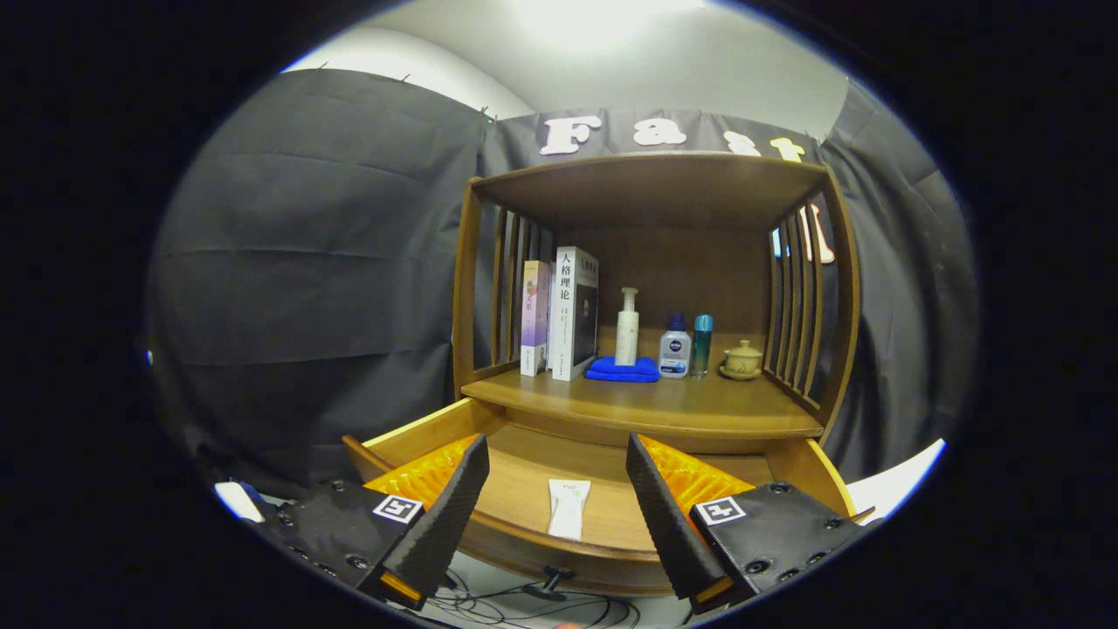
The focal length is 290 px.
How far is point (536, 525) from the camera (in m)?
0.25
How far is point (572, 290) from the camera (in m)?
0.49
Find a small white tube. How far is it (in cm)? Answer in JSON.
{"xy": [569, 490], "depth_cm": 31.8}
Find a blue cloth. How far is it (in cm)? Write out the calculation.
Pixel: (603, 369)
Edges: (588, 368), (657, 370)
Apparent size = √((657 − 588)² + (370 − 368)²) = 69 px
Actual size ≈ 12.8 cm
Distance from the camera = focal length × actual size ÷ apparent size = 290 × 12.8 ÷ 69 = 53.8 cm
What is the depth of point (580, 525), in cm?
24.9
